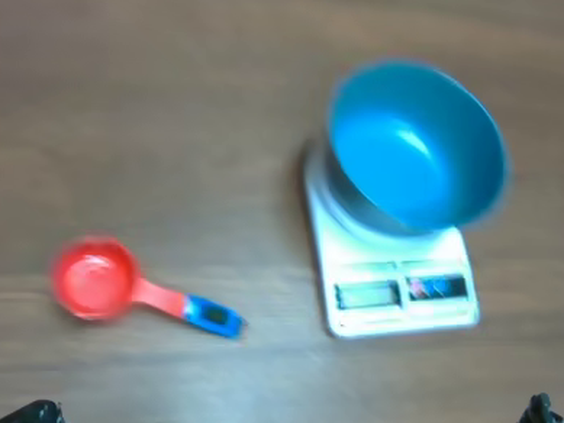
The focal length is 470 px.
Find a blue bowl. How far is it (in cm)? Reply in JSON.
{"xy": [412, 129], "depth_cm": 47.4}
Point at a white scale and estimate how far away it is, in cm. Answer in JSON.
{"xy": [399, 281], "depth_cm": 44.2}
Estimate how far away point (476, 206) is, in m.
0.42
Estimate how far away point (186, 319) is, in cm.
39.5
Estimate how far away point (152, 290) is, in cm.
37.5
